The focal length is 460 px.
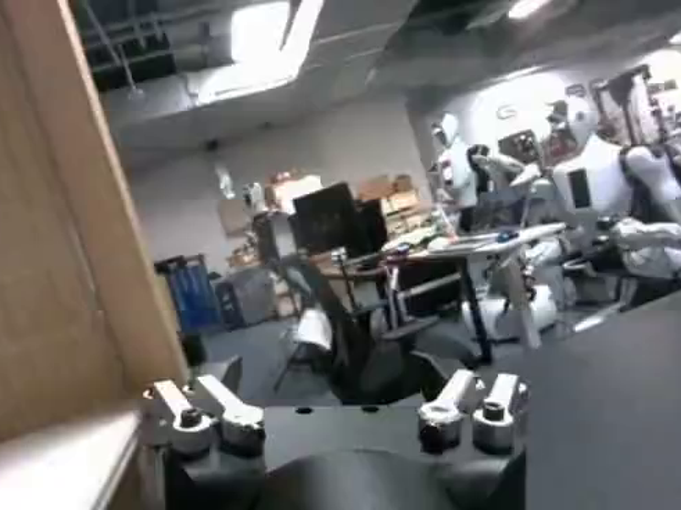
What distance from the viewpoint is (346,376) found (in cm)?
178.3

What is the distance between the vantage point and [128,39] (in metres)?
5.084

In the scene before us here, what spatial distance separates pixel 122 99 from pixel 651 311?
7036mm

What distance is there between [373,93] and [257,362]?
14.676ft

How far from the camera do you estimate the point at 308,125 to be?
704.2 cm

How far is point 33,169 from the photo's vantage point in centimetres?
124.3

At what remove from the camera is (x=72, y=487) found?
70.1cm

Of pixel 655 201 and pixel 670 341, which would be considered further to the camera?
pixel 655 201

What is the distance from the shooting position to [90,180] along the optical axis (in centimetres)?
104.4

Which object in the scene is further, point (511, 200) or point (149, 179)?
point (149, 179)

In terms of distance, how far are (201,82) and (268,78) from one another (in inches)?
37.28

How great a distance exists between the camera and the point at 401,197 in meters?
6.929

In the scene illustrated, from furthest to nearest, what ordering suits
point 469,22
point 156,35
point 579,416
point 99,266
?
point 469,22
point 156,35
point 99,266
point 579,416

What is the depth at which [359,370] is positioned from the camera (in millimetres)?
1687

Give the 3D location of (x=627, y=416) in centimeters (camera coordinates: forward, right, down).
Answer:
(46.7, 27.9, 15.8)

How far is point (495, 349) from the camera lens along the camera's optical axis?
293.5cm

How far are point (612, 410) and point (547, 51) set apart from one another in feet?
24.715

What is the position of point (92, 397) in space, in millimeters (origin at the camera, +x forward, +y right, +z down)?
(1270, -720, 412)

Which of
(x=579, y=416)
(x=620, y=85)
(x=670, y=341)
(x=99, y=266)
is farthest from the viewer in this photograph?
(x=620, y=85)

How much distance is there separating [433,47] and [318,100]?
187.8cm

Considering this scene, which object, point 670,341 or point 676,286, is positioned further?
point 676,286

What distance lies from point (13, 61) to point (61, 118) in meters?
0.339

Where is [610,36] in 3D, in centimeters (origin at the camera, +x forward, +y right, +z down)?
(669.2, 377.7, -306.7)
